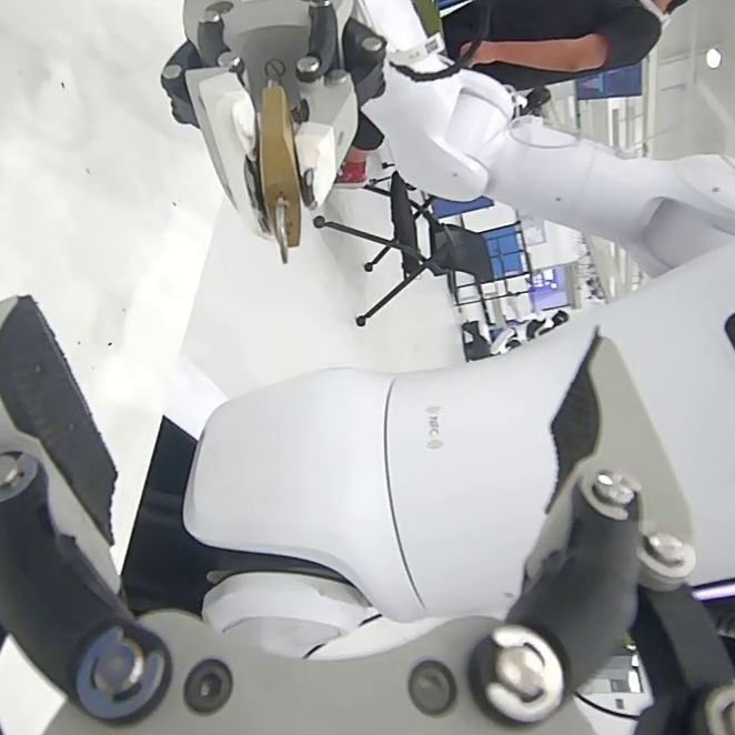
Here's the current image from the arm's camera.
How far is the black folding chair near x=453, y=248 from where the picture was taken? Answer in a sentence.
The camera is 2.933 m from the black folding chair near x=453, y=248.
